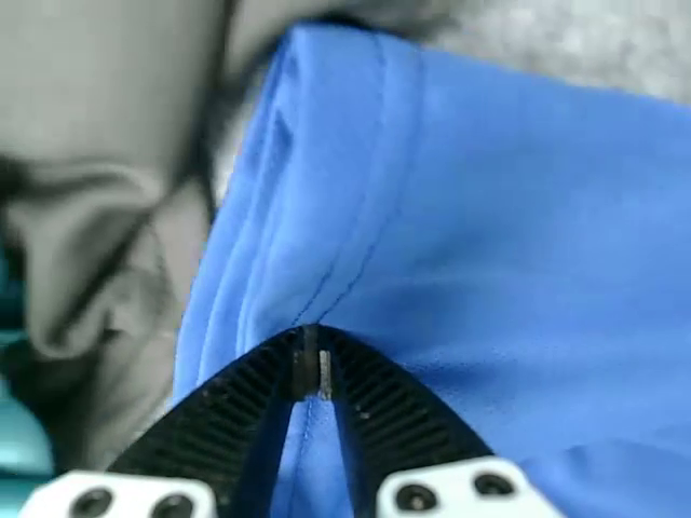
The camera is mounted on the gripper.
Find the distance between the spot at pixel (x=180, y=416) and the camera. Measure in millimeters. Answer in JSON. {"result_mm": 92}
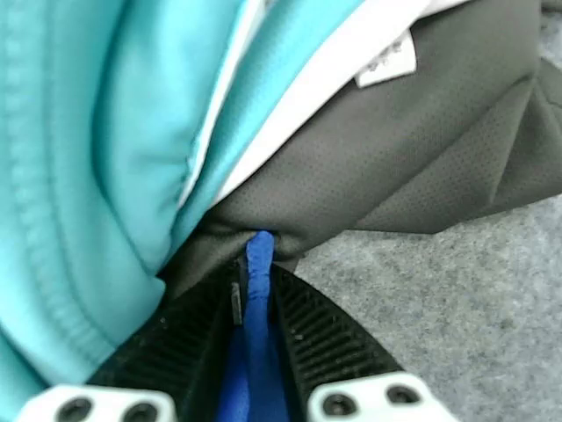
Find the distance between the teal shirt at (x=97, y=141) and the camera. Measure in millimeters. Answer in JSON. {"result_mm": 70}
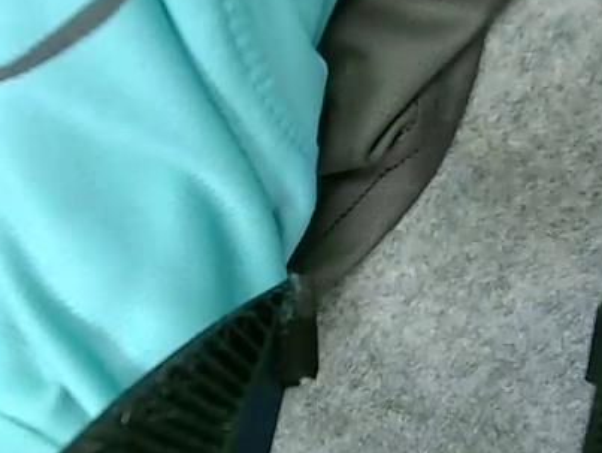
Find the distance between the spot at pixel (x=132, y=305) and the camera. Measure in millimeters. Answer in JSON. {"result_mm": 124}
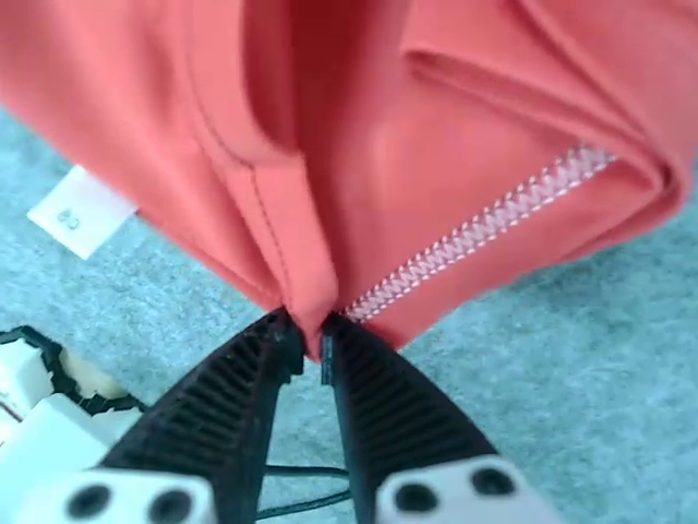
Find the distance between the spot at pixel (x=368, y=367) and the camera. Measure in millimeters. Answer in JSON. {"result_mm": 108}
